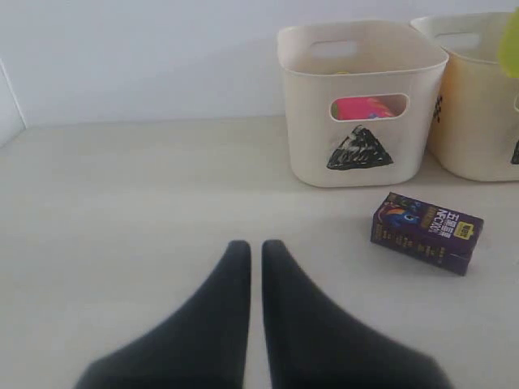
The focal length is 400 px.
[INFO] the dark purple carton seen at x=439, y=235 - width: 55 millimeters
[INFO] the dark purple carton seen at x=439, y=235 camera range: 357 millimeters
